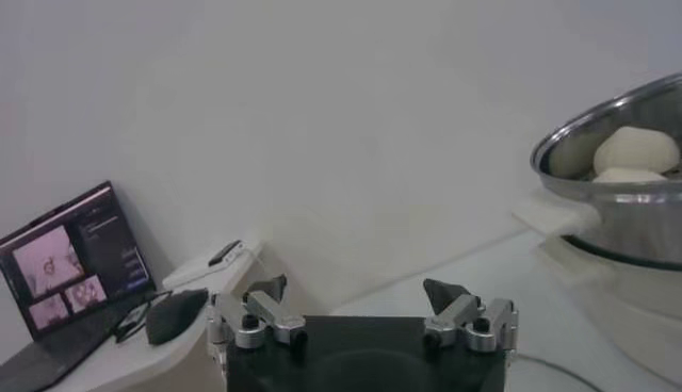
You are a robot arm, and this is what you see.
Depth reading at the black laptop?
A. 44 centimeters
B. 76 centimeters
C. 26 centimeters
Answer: B
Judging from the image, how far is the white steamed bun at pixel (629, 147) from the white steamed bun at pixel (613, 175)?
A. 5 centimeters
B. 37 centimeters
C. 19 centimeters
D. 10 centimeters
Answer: A
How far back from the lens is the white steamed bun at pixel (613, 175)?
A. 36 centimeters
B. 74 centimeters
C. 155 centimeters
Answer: A
